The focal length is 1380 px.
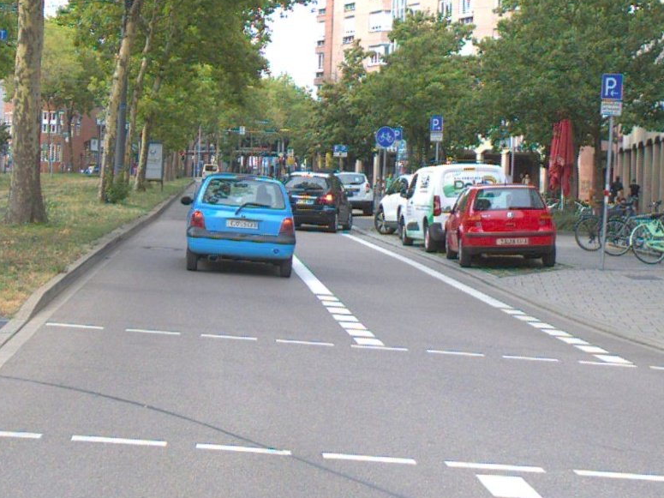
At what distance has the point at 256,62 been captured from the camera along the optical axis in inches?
2902

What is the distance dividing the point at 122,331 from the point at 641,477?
19.9 feet

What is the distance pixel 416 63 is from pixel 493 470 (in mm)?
49210

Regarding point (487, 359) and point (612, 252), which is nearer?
point (487, 359)

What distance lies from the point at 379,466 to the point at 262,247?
463 inches

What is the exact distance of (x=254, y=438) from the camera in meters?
8.21

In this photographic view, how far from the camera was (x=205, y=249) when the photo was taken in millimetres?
19268

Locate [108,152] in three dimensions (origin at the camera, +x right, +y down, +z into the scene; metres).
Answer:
(-7.17, -2.96, 43.97)

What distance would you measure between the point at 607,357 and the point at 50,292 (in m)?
5.70

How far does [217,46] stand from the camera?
72.7 meters

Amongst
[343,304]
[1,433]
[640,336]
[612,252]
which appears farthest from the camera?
[612,252]

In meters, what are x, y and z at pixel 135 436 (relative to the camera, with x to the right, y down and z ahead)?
(-1.15, 1.04, 8.10)

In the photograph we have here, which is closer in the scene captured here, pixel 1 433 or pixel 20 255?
pixel 1 433

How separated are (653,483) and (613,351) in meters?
6.57

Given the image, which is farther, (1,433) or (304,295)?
(304,295)

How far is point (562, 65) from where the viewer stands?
40195 millimetres

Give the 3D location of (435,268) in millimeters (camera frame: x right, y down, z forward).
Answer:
(1823, 318, 24738)

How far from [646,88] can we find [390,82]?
55.9 ft

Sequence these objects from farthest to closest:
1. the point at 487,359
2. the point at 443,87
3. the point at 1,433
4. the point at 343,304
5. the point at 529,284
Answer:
the point at 443,87 > the point at 529,284 > the point at 343,304 > the point at 487,359 > the point at 1,433

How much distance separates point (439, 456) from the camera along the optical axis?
26.5 feet

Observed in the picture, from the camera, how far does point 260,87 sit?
246 feet

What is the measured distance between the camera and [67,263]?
18.1 meters

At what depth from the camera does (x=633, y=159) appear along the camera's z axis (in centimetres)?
7483
